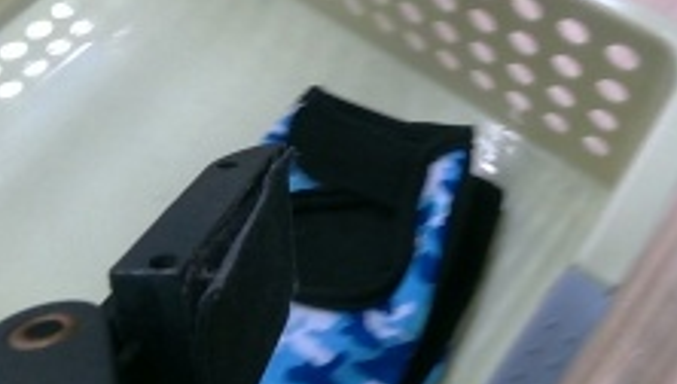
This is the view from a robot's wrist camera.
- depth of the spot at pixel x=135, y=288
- 6.8 cm
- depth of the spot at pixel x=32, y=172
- 28.1 cm
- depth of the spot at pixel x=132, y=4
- 30.6 cm
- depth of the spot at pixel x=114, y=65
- 29.4 cm
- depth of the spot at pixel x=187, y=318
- 6.8 cm
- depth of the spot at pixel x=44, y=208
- 27.2 cm
